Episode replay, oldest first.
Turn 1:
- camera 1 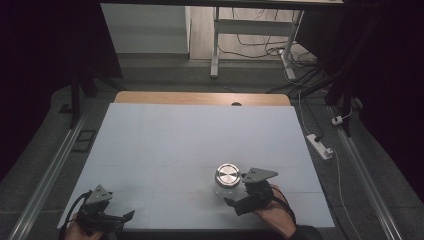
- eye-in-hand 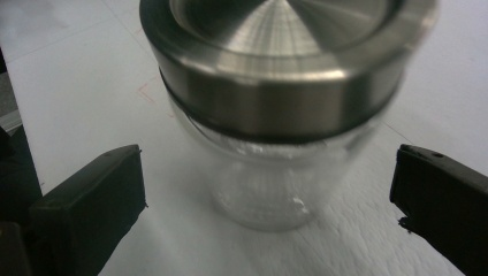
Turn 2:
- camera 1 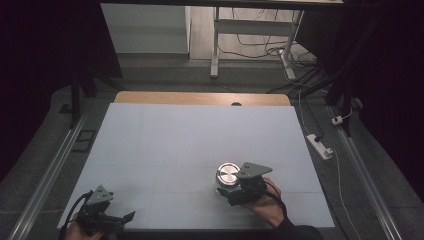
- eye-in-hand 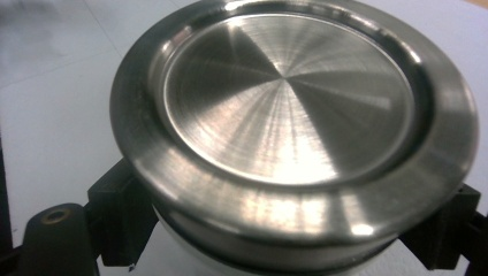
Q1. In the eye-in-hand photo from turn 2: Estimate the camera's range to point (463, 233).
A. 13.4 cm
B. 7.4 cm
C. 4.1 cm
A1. B

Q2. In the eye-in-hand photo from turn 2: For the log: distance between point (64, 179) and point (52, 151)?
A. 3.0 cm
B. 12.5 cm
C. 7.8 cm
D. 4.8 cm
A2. A

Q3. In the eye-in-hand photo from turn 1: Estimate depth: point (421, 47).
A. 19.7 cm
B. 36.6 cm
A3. A

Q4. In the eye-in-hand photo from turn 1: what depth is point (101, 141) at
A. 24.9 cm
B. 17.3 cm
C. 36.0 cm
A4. B

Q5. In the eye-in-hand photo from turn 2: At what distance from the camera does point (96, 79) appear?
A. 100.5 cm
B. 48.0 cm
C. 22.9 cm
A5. C

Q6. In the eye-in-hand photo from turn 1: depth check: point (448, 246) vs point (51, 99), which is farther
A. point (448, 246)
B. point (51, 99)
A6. B

